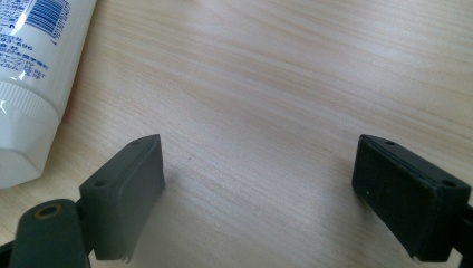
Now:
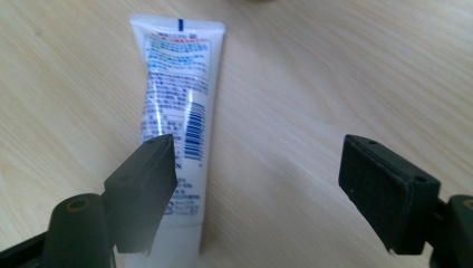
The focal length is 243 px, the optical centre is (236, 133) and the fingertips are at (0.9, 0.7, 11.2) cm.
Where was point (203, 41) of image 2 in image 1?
out of view
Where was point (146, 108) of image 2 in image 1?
out of view
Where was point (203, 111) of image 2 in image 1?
[66, 5]
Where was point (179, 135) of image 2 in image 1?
[22, 7]
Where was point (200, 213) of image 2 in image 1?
[44, 85]
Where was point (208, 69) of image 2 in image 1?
out of view
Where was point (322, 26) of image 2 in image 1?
out of view
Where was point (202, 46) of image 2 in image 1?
out of view
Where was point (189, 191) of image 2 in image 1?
[25, 51]
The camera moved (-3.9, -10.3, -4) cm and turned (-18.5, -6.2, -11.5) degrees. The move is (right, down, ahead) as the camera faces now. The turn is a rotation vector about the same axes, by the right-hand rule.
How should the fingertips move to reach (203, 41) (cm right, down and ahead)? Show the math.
Match in image 1: out of view, so can't triangulate
Depth ≈ 15.9 cm
Right of the camera = (x - centre x) · depth / focal length = (203 - 236) · 15.9 / 243 = -2.2 cm
Down from the camera = (y - centre y) · depth / focal length = (41 - 133) · 15.9 / 243 = -6.0 cm
Offset = (right, down, depth) - fingertips = (-2.2, -6.0, 15.9) - (0.9, 0.7, 11.2) = (-3.1, -6.7, 4.7) cm
If I closed now, would that point be between the fingertips? no
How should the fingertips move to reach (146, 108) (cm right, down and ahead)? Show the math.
Match in image 1: out of view, so can't triangulate
Depth ≈ 13.4 cm
Right of the camera = (x - centre x) · depth / focal length = (146 - 236) · 13.4 / 243 = -5.0 cm
Down from the camera = (y - centre y) · depth / focal length = (108 - 133) · 13.4 / 243 = -1.4 cm
Offset = (right, down, depth) - fingertips = (-5.0, -1.4, 13.4) - (0.9, 0.7, 11.2) = (-5.9, -2.1, 2.2) cm
If I closed now, would that point be between the fingertips? no
